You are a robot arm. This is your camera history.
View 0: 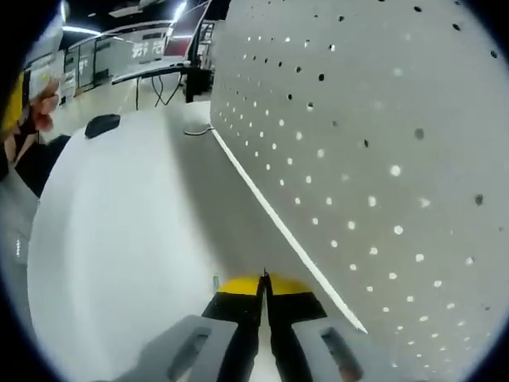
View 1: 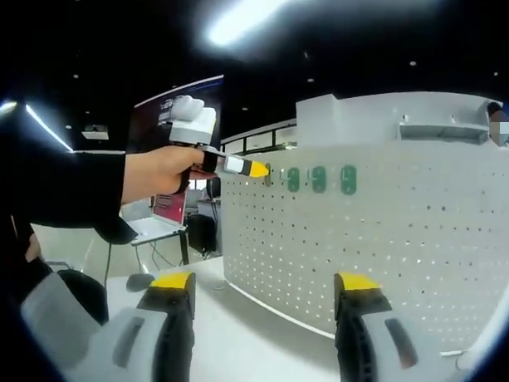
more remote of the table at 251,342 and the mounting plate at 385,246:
The table
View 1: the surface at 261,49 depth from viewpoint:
1792 millimetres
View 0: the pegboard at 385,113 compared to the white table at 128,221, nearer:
The pegboard
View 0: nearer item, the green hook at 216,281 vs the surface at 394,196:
The surface at 394,196
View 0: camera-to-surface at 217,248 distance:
162 millimetres
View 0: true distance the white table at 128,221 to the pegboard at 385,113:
243 millimetres
